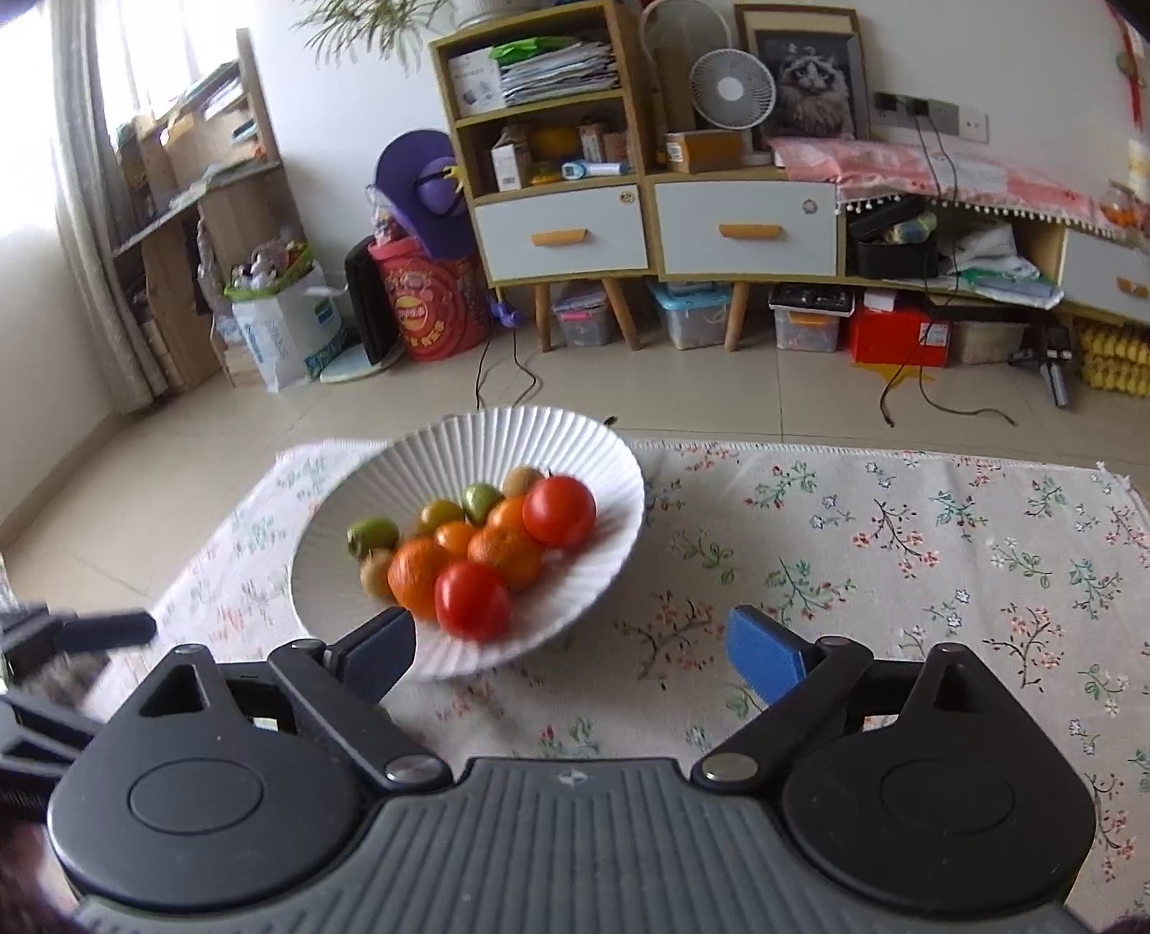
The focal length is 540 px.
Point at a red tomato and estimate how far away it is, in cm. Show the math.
Location: (557, 507)
Edges: (559, 475), (559, 548)
Span in the image = 548 - 475 = 73 px
Real span ~ 3.5 cm
Depth = focal length * real span / span in the image = 540 * 3.5 / 73 = 25.9 cm
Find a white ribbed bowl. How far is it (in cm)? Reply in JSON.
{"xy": [429, 465], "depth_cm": 34.9}
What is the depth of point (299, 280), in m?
1.303
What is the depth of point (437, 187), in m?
1.041
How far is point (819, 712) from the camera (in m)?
0.066
